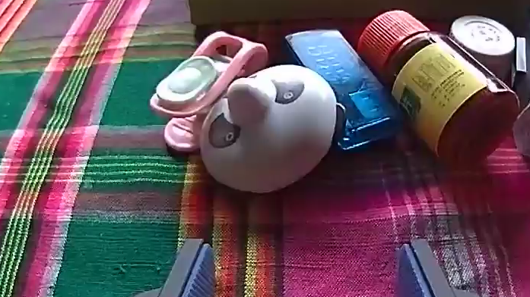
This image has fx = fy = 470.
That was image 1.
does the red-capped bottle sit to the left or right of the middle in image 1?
Right
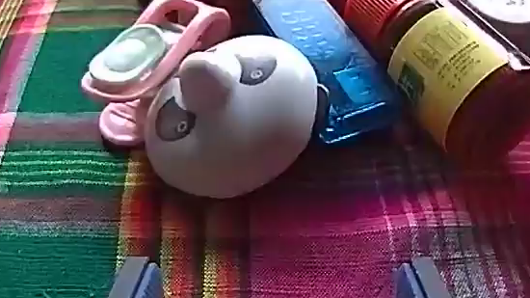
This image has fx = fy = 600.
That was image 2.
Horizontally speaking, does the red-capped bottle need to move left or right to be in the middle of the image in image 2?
Left
